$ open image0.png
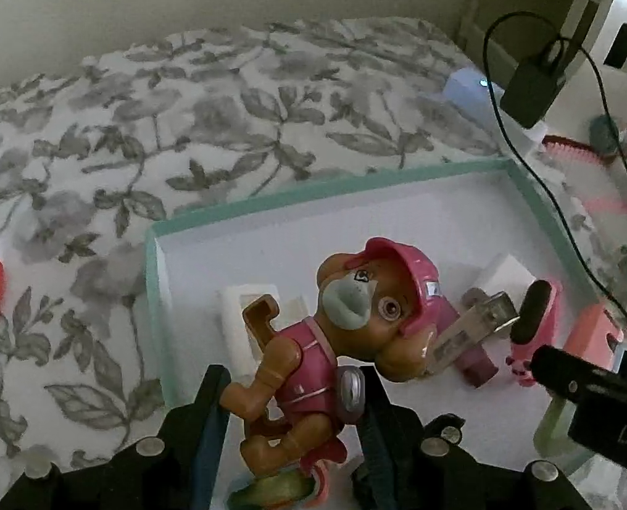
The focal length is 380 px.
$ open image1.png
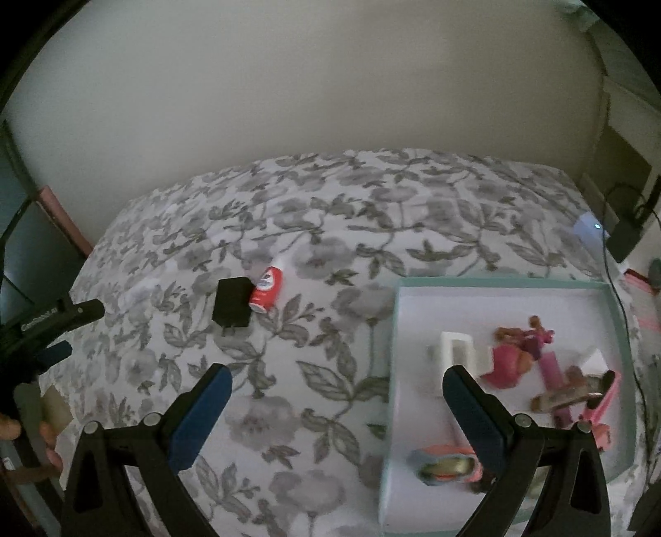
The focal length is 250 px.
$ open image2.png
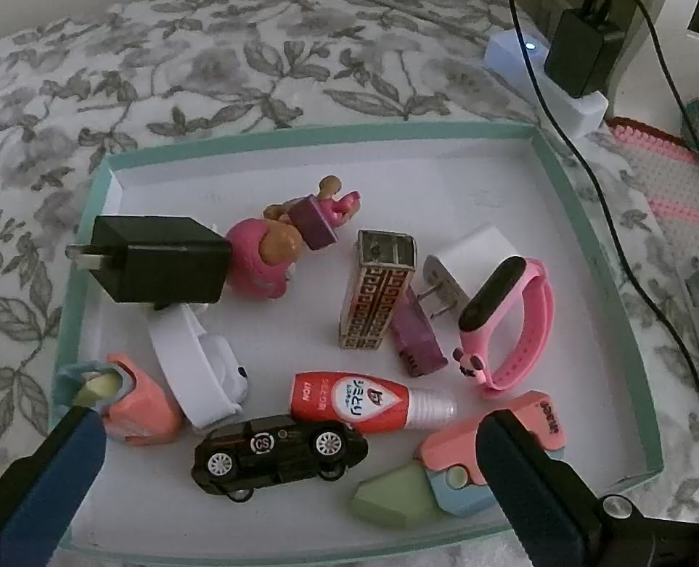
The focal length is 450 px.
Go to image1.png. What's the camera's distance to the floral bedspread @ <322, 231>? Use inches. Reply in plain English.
Roughly 12.4 inches from the viewpoint.

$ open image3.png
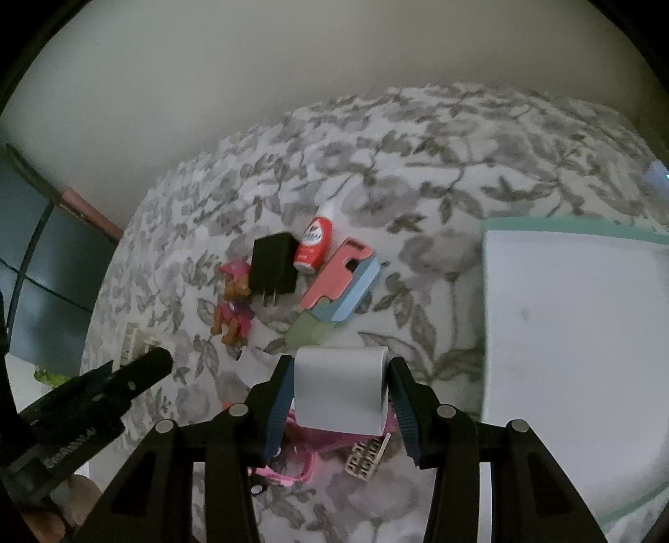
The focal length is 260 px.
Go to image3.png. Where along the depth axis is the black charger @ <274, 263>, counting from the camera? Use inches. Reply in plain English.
Close to 8.7 inches.

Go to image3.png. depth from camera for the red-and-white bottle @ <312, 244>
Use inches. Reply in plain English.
Approximately 8.8 inches.

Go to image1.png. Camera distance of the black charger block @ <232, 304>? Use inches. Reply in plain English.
I'd estimate 10.2 inches.

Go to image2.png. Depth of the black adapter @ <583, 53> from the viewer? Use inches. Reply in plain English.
10.5 inches, roughly.

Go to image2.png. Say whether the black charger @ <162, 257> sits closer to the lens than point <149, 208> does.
Yes

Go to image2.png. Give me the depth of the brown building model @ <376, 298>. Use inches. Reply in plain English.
I'd estimate 6.8 inches.

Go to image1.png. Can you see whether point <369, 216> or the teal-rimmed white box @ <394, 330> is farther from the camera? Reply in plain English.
That would be point <369, 216>.

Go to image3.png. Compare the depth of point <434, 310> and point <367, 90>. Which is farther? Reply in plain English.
Point <367, 90> is farther.

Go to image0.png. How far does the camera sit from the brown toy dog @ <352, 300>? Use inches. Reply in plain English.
Its depth is about 4.0 inches.

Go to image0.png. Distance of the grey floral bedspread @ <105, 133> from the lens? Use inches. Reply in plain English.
Roughly 11.7 inches.

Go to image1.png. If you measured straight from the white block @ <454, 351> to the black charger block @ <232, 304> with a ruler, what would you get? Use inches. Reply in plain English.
Somewhere around 8.8 inches.

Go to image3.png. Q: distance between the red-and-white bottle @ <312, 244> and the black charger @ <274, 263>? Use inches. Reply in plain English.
1.5 inches or so.

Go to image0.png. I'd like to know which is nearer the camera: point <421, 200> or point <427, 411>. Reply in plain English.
Should be point <427, 411>.

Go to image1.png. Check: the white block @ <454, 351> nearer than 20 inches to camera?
Yes

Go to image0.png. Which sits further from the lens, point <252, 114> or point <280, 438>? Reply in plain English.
Point <252, 114>, I'd say.

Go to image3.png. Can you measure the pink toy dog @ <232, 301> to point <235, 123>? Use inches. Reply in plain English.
It's about 19.5 inches.

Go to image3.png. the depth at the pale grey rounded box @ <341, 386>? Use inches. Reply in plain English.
The camera is 4.4 inches from the pale grey rounded box @ <341, 386>.

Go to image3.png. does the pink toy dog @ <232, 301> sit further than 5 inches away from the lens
Yes

